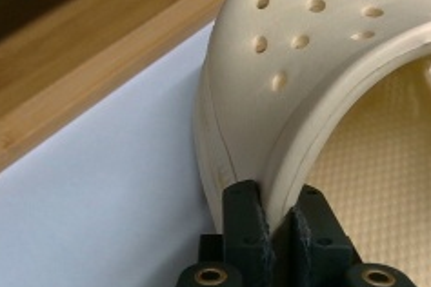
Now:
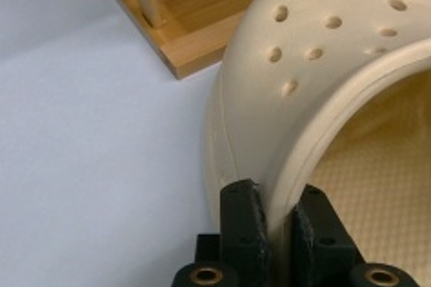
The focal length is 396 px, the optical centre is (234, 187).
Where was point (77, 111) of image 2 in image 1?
out of view
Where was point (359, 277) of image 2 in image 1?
on the gripper
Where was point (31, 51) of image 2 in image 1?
out of view
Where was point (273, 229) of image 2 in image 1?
moved
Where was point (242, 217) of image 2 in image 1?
on the gripper
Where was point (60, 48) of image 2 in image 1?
out of view
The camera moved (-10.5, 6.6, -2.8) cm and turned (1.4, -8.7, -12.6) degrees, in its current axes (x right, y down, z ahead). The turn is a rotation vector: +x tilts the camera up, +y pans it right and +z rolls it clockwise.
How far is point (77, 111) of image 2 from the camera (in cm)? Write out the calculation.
Match in image 1: out of view, so can't triangulate
Estimated depth ≈ 21.4 cm
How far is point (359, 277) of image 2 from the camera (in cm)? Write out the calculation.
Match in image 1: it moves with the camera, so can't triangulate
Estimated depth ≈ 7.2 cm
